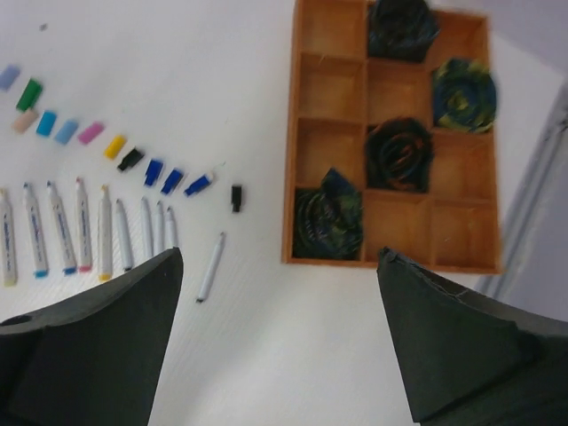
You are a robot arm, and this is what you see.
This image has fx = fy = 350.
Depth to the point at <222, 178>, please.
0.432 metres

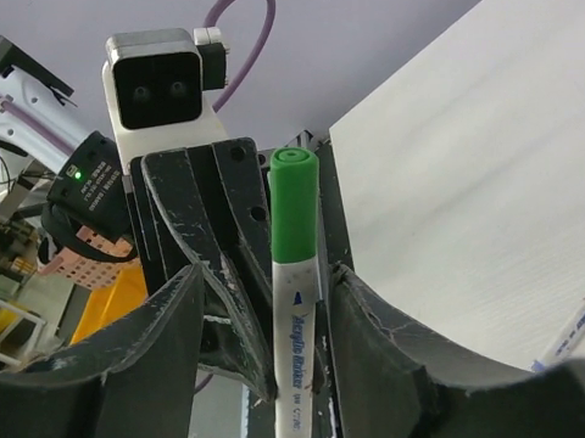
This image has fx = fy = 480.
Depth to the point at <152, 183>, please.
0.208 metres

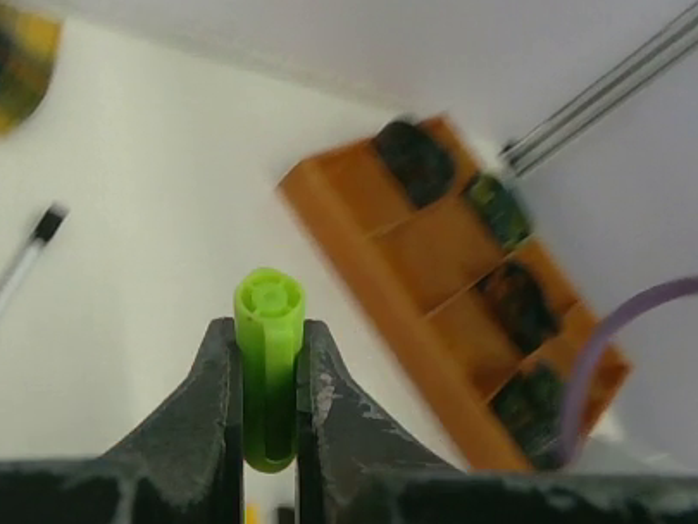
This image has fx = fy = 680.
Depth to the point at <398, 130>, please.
0.662 metres

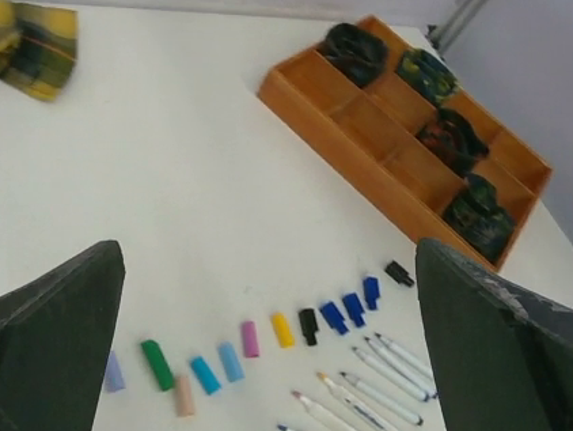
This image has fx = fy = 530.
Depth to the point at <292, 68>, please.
0.646 metres

